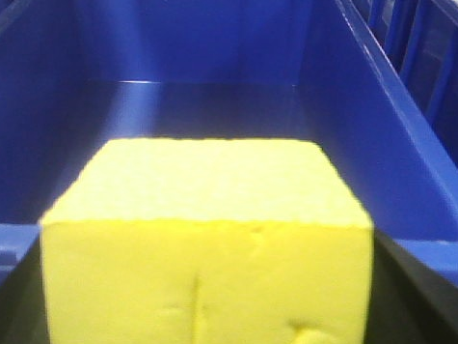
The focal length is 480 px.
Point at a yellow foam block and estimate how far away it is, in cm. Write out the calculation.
Position in the image: (202, 258)
Edges: (42, 258), (370, 258)
Apparent span = 370 - 42 = 328 px
Real span ≈ 5.4 cm
Depth = focal length · real span / apparent span = 480 · 5.4 / 328 = 7.9 cm
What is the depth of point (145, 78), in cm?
70.2
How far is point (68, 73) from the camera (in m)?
0.624
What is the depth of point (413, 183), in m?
0.314
